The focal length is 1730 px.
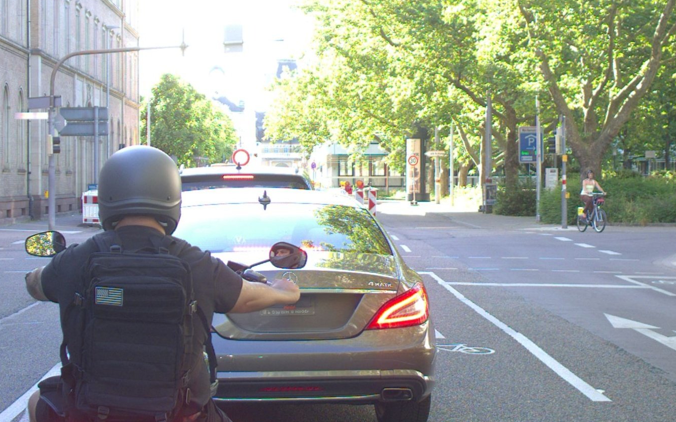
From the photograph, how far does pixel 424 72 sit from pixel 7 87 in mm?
26102

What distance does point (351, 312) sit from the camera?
9084mm

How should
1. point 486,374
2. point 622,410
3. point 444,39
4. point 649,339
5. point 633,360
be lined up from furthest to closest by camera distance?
1. point 444,39
2. point 649,339
3. point 633,360
4. point 486,374
5. point 622,410

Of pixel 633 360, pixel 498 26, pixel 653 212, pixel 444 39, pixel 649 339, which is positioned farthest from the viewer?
pixel 444 39

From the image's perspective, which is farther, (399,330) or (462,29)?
(462,29)

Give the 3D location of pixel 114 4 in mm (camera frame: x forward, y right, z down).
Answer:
(79300, -10328, -9461)

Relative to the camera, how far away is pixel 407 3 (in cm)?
7538

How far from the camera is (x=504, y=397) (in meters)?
12.0

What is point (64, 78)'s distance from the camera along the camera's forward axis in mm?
63577

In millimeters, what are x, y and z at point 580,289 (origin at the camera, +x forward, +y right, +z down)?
(23787, 3325, 1079)

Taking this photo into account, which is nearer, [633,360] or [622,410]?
[622,410]

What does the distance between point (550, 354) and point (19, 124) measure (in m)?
43.2

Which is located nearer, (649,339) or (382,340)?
(382,340)

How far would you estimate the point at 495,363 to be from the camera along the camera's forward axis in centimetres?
1421

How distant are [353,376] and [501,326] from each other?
8.91m

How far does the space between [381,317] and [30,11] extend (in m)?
50.0

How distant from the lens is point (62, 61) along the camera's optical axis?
206ft

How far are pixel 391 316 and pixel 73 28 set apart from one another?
5876cm

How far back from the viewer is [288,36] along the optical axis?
169 ft

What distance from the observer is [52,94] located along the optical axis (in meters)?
60.5

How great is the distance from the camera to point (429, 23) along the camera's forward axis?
7091 cm

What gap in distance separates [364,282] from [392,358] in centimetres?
43

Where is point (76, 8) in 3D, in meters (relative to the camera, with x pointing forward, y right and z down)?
(66.96, -10.18, -7.84)
